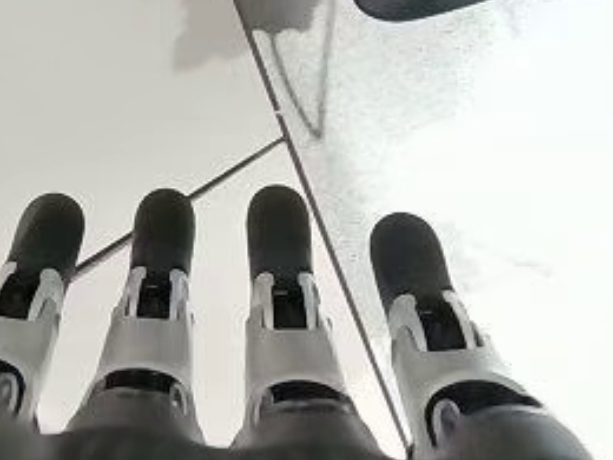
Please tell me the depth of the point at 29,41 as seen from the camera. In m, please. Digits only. 0.302
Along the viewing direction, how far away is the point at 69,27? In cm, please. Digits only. 33.8
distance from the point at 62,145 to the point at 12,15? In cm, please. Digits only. 5.9
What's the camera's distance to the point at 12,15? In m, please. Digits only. 0.296
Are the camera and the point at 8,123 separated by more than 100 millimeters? Yes.
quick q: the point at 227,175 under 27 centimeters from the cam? No.
